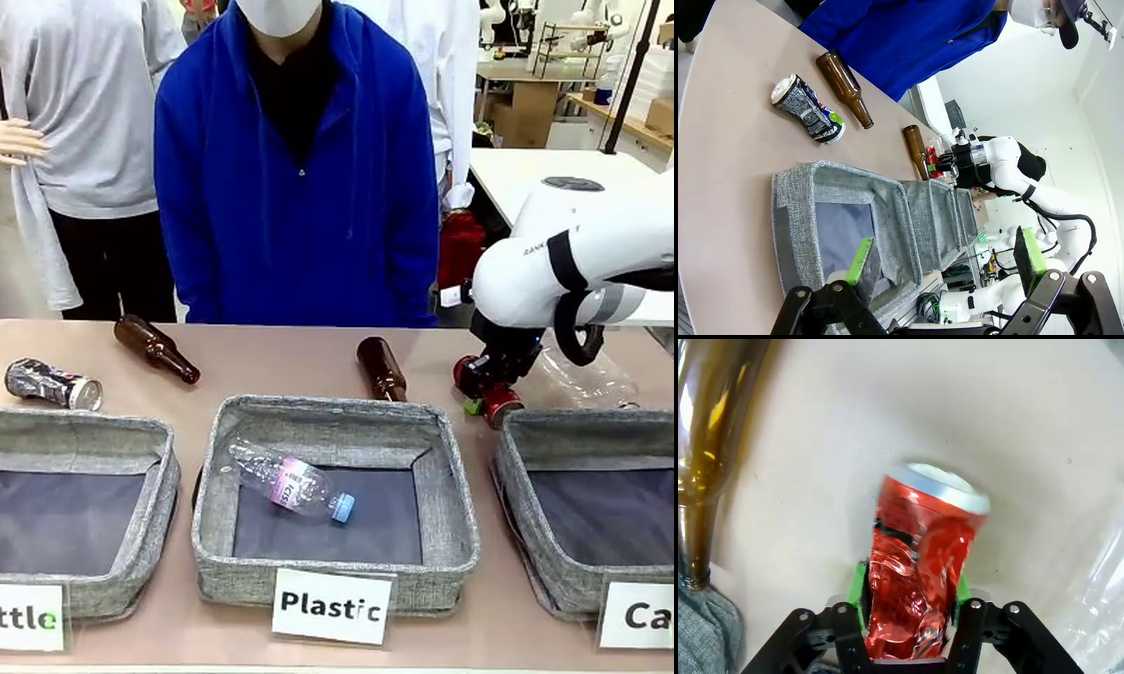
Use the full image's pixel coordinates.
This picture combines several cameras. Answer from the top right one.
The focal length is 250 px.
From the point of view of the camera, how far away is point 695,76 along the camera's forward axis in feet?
0.747

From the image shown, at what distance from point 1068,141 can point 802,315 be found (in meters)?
3.648

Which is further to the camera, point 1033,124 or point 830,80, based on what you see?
point 1033,124

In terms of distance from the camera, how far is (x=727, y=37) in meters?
0.280

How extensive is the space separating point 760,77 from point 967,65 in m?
2.451

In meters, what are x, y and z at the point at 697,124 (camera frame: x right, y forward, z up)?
(-0.241, 0.227, 0.055)

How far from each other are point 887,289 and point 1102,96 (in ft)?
10.288

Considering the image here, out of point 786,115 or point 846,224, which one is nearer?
point 786,115

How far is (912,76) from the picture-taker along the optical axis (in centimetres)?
75.3

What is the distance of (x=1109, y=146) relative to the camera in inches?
91.08

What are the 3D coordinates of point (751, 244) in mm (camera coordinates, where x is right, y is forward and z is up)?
(-180, 259, -88)

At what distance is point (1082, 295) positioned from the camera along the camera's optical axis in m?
0.079

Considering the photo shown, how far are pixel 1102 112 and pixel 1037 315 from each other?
334.6cm

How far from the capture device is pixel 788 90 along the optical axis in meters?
0.325

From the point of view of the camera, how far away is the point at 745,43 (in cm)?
31.5

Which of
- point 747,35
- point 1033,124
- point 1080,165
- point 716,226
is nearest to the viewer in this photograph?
point 716,226

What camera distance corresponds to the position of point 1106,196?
2486mm

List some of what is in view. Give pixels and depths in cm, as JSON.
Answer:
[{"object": "silver-grey can", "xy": [809, 117], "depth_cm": 37.8}]
